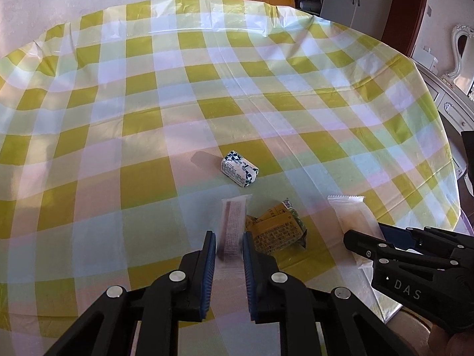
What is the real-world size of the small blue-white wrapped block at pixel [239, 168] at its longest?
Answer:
38 millimetres
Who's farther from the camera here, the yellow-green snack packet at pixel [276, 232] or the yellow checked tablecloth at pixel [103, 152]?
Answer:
the yellow checked tablecloth
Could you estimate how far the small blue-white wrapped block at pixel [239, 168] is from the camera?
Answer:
197 millimetres
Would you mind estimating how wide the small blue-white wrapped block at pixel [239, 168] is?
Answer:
25 millimetres
